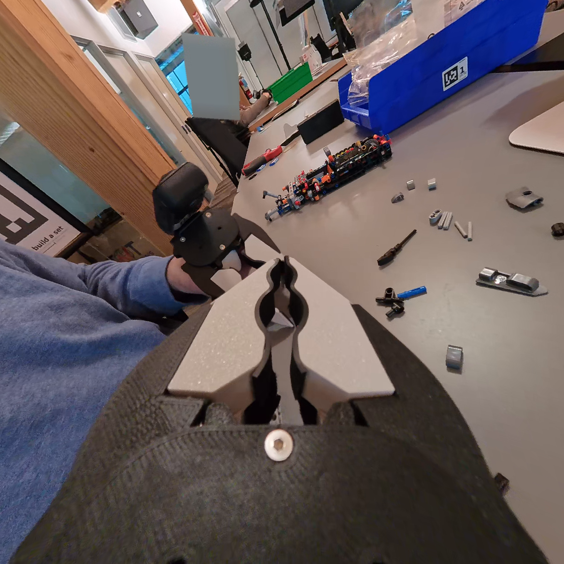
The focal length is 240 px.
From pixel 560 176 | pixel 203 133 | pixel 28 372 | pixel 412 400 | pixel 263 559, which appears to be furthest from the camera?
pixel 203 133

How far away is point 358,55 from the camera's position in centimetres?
50.4

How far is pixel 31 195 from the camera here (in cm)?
61.3

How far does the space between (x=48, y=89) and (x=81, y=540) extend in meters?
0.813

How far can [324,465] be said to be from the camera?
4.7 centimetres

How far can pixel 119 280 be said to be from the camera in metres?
0.349

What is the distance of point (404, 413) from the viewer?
5.9cm

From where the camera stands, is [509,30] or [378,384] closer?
[378,384]

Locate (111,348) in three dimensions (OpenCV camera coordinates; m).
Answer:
(-0.186, 0.073, 0.258)

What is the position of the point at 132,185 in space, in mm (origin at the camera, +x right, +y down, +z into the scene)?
(-409, -263, 646)

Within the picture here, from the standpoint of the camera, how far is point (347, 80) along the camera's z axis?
1.833ft

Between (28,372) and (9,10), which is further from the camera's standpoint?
(9,10)

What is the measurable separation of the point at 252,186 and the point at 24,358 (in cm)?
65.8

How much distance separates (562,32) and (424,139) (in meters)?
0.280

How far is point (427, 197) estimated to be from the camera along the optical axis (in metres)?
0.290

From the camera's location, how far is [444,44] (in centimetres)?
38.0

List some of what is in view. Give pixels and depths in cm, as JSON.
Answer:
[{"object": "blue bin", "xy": [442, 61], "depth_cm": 39.7}, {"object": "larger built lego chassis", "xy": [329, 171], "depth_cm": 42.9}]

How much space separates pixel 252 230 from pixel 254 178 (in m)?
0.593
